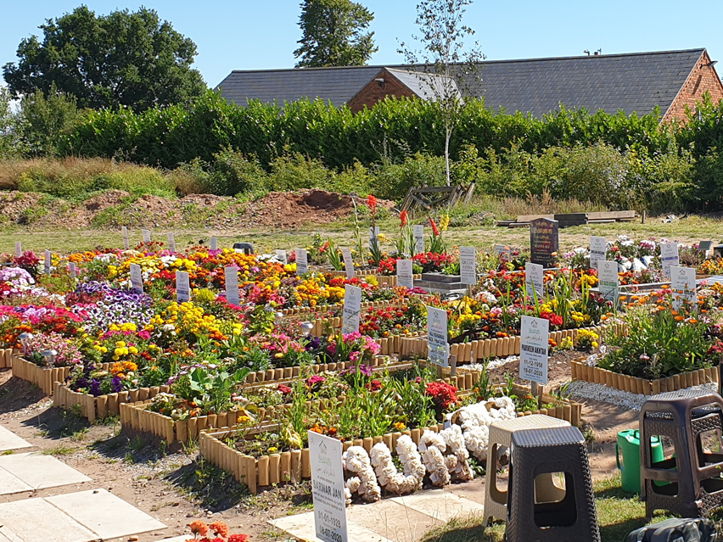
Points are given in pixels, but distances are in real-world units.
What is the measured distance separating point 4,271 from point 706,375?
33.0 ft

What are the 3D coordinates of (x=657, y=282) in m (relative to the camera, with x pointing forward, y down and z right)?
(12.85, 0.15, 3.84)

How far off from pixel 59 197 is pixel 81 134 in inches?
321

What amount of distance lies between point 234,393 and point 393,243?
10.0m

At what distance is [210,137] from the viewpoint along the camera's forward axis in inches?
1387

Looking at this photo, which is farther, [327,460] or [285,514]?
[285,514]

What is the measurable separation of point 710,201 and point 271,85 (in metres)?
23.6

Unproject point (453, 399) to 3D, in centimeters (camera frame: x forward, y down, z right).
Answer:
(718, 93, 67)

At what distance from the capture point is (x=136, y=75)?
195ft

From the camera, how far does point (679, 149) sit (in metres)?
27.6

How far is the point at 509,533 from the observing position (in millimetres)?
4821

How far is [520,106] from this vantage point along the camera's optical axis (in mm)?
39339

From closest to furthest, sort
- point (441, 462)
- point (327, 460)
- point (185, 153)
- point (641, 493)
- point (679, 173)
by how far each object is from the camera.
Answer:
point (327, 460) → point (641, 493) → point (441, 462) → point (679, 173) → point (185, 153)

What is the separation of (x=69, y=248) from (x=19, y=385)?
1171 cm

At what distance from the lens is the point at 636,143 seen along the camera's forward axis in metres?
27.7

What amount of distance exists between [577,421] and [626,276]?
5.92 metres

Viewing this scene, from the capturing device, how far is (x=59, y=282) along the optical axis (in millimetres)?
13748

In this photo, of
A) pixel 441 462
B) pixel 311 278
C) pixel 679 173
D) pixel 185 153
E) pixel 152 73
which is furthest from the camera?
pixel 152 73

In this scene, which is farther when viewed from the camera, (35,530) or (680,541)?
(35,530)

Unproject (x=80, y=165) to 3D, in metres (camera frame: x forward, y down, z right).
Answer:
(31.54, -3.41, -9.10)

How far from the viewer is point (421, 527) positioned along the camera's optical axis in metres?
5.62

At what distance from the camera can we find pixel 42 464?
23.4ft

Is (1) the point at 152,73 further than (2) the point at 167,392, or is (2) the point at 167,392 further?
(1) the point at 152,73
